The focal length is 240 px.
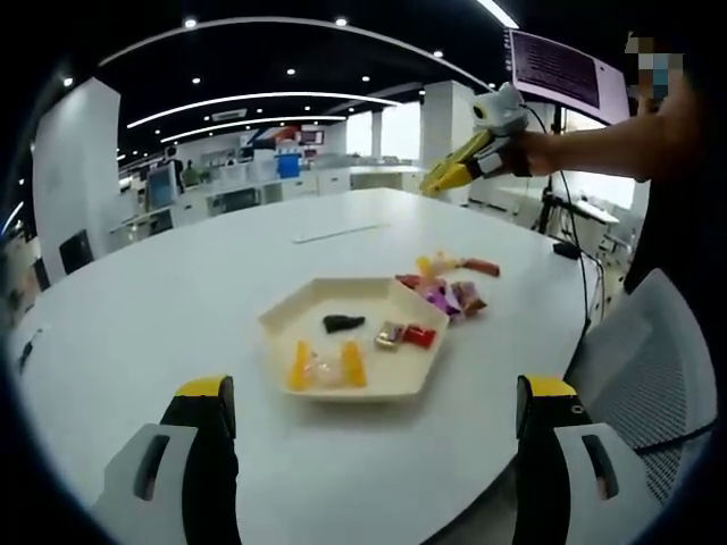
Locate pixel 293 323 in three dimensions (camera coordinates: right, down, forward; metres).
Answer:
(-0.103, 0.060, 0.295)

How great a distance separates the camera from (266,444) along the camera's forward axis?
15.4 cm

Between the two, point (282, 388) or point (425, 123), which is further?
point (425, 123)

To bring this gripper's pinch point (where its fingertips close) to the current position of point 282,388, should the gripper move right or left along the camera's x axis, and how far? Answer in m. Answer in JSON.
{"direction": "left", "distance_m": 0.077}

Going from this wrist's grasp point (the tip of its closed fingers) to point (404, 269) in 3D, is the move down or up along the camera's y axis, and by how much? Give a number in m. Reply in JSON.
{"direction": "up", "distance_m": 0.063}

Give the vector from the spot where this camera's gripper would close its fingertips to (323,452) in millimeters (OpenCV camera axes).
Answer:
(-38, 95, 31)

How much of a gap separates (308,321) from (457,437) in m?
0.223

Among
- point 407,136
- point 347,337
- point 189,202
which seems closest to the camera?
point 347,337

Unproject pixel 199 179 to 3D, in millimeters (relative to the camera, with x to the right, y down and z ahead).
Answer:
(-4322, -2396, 4462)

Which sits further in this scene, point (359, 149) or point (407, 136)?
point (359, 149)

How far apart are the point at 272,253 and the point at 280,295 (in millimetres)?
188

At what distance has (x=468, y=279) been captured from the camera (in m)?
0.415

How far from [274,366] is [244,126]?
25.284 feet

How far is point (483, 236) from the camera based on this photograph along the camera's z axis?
635mm

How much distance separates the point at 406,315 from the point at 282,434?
21.1 cm

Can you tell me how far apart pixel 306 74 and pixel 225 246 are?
16.165ft

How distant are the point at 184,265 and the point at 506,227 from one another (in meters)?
0.984

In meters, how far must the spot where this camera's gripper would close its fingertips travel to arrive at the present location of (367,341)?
0.152

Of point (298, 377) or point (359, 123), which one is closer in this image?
point (298, 377)

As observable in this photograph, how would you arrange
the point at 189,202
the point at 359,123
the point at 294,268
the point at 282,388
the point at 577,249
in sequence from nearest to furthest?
the point at 282,388 → the point at 294,268 → the point at 577,249 → the point at 189,202 → the point at 359,123

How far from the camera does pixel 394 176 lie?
122.11 inches

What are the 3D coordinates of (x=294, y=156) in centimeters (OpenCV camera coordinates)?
(-84.1, -129.2, 225.6)

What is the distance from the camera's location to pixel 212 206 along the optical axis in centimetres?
212.5

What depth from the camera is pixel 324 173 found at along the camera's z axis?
242.8 centimetres

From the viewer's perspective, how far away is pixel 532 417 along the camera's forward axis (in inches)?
2.59

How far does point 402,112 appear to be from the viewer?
199.25 inches

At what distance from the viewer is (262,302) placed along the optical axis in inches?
13.58
